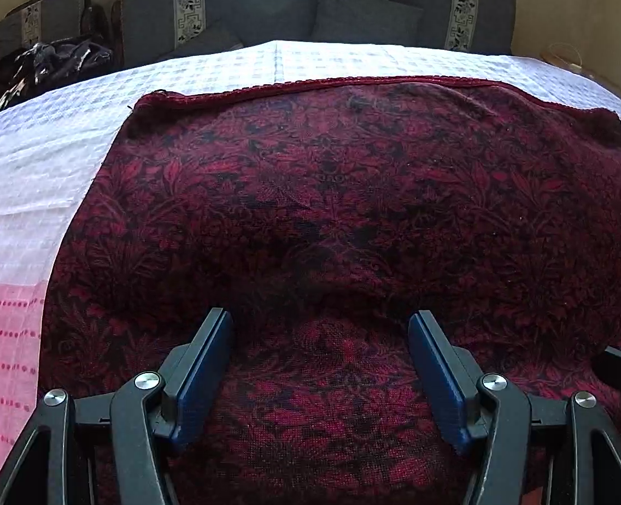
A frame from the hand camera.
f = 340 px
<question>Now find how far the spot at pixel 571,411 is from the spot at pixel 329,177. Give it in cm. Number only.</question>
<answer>12</answer>
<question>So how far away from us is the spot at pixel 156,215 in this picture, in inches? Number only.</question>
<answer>5</answer>
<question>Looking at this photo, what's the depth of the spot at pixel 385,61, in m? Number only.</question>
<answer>0.39</answer>
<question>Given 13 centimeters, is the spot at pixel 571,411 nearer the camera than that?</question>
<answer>yep</answer>
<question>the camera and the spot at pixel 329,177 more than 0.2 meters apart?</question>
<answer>nope</answer>
